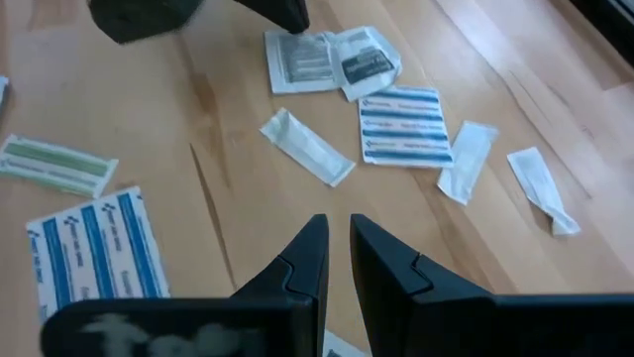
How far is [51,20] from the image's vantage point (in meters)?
0.215

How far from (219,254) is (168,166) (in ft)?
0.195

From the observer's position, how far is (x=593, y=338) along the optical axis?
0.037m

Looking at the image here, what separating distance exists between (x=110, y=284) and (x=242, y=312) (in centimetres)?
15.6

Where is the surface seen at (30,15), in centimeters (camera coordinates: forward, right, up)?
(21.5, -19.1, 10.7)

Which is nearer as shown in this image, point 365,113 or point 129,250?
point 129,250

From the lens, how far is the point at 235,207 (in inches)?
7.04

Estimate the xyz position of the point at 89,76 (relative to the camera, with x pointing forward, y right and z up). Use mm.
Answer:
(201, -142, 62)

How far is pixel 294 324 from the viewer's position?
0.036 metres

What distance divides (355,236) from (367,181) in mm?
102

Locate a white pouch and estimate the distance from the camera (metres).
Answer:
(308, 147), 0.200 metres

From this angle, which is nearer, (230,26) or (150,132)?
(150,132)

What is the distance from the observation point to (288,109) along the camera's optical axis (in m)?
0.210

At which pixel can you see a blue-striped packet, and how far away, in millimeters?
(401, 125), 216 millimeters

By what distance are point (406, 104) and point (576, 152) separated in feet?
0.411

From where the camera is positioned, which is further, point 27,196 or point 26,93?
point 26,93

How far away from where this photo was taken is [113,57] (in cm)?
21.0

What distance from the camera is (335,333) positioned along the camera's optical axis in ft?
0.521

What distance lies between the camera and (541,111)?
23.7 centimetres
